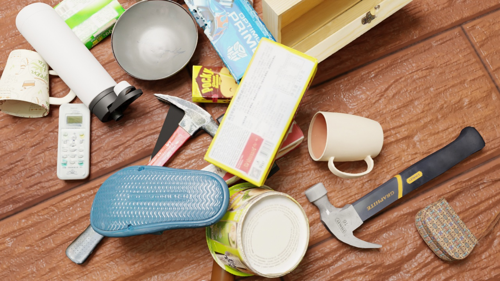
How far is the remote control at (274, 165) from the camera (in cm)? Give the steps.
Opposite edges: (221, 114), (274, 173)
True size across the view ~ 12.3 cm
Size in pixels = sqrt((274 - 221)**2 + (173 - 114)**2) = 79 px
Focal length ~ 360 px
Depth = focal length * true size / size in pixels = 360 * 12.3 / 79 = 56.1 cm
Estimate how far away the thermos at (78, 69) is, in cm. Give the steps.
Opposite edges: (19, 11), (125, 109)
True size across the view ~ 24.3 cm
Size in pixels = sqrt((125 - 19)**2 + (109 - 11)**2) = 144 px
Depth = focal length * true size / size in pixels = 360 * 24.3 / 144 = 60.8 cm
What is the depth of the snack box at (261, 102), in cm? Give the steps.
Opposite edges: (294, 49), (233, 175)
True size across the view ~ 20.5 cm
Size in pixels = sqrt((294 - 233)**2 + (175 - 49)**2) = 140 px
Depth = focal length * true size / size in pixels = 360 * 20.5 / 140 = 52.7 cm
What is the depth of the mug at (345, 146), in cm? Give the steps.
Opposite edges: (307, 144), (383, 144)
True size across the view ~ 12.4 cm
Size in pixels = 383 - 307 = 76 px
Depth = focal length * true size / size in pixels = 360 * 12.4 / 76 = 58.7 cm
